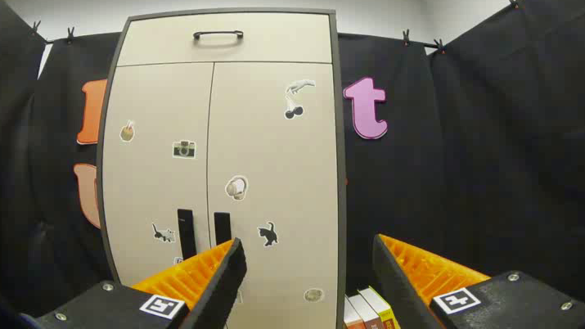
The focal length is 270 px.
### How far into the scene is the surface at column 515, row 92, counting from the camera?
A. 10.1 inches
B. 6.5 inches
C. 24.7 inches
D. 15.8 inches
C. 24.7 inches

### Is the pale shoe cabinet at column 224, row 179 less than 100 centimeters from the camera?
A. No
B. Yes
B. Yes

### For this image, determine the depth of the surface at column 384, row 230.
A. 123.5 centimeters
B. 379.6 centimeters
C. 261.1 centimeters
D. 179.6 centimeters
A. 123.5 centimeters

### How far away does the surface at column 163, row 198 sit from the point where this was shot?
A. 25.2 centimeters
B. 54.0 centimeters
B. 54.0 centimeters

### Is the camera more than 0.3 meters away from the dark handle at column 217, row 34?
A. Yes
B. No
A. Yes

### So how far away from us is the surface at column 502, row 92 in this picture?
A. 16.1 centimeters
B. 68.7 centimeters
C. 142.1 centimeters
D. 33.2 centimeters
B. 68.7 centimeters

